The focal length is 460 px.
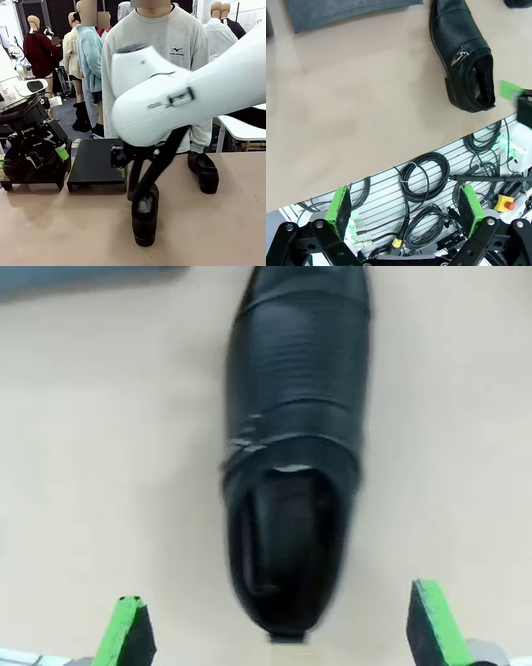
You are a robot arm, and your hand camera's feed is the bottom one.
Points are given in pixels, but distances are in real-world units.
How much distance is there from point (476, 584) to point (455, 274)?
241 millimetres

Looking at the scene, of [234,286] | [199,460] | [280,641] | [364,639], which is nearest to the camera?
[280,641]

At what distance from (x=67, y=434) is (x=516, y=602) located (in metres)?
0.39

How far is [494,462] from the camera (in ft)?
1.04

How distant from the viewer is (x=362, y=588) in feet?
1.11

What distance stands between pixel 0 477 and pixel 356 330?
289 mm

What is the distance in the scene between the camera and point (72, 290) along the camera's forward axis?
30.0 centimetres

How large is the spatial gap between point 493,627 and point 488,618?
0.46 inches

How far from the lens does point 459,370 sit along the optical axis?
30.5cm

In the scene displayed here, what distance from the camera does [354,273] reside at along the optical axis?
262 millimetres

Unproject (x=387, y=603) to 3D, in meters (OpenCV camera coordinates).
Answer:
(0.096, 0.107, 0.340)

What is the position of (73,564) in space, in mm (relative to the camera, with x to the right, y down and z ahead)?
(-155, 77, 340)

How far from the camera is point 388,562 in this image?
0.33 meters

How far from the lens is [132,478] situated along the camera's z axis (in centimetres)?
32.6

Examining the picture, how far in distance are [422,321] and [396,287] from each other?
0.095 feet

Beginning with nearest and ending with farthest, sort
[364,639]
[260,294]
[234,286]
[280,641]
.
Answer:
[280,641] < [260,294] < [234,286] < [364,639]

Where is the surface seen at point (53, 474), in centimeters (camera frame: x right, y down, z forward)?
(-16.3, 0.5, 32.6)

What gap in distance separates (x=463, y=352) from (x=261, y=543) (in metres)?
0.20

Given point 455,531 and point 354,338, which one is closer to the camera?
point 354,338

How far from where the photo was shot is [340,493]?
0.23m

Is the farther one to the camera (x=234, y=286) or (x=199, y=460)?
(x=199, y=460)

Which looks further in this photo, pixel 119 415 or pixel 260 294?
pixel 119 415

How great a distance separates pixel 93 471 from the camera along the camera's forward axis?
325mm
